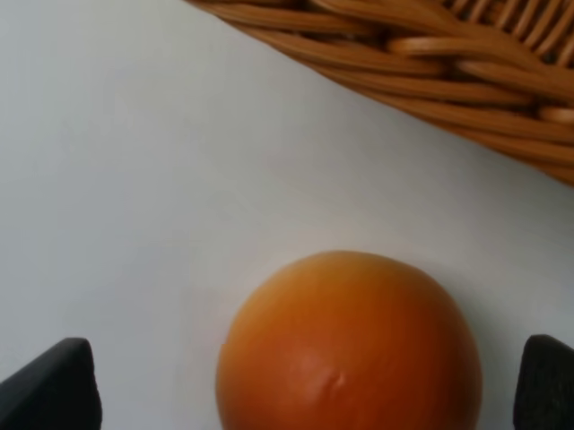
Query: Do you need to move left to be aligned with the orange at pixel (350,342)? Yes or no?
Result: no
